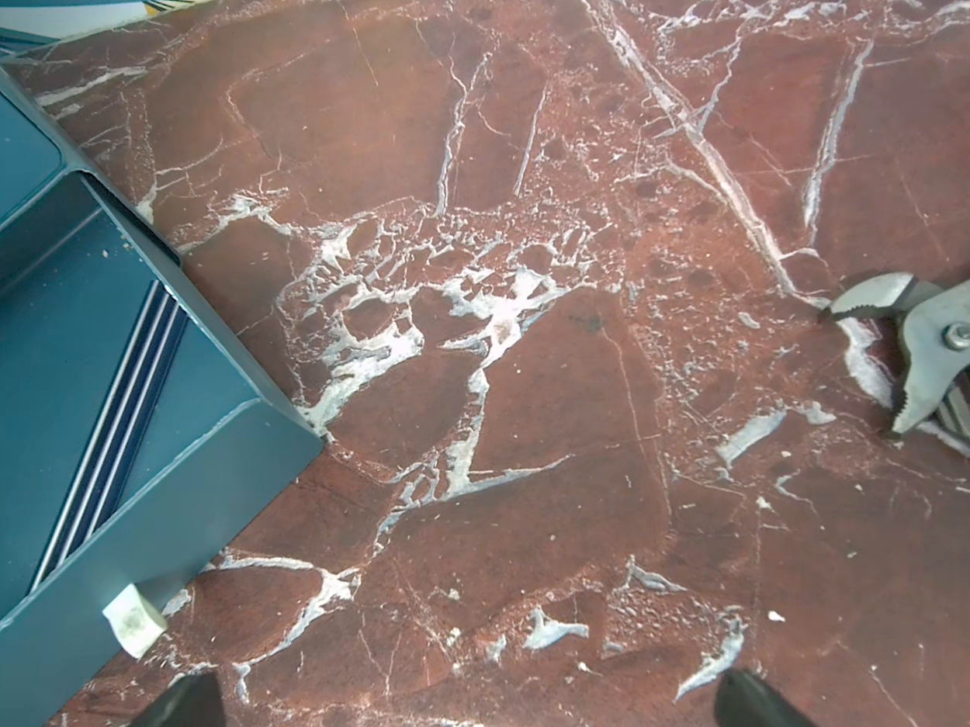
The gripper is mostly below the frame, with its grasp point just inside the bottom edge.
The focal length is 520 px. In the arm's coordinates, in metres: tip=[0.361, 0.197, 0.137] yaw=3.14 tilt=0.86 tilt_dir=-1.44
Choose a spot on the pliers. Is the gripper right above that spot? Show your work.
Pliers: pixel (940, 347)
Going straight down, the gripper lands at: (512, 663)
Offset right in the image ≈ 0.175 m
Offset up in the image ≈ 0.110 m
Image right, in the arm's axes = (cos(yaw), sin(yaw)) = (cos(3.14), sin(3.14)) = (-1.000, 0.002)
Image up, in the arm's axes = (-sin(yaw), cos(yaw)) = (-0.002, -1.000)
Move = offset right * image right + offset up * image up = 0.175 * (-1.000, 0.002) + 0.110 * (-0.002, -1.000) = (-0.175, -0.110) m
Target = tip + move = (0.361, 0.197) + (-0.175, -0.110) = (0.186, 0.087) m
Distance to move = sqrt((-0.175)^2 + (-0.110)^2) = 0.207 m
Lined up (within 0.02 m)? 0.207 >= 0.02, so no
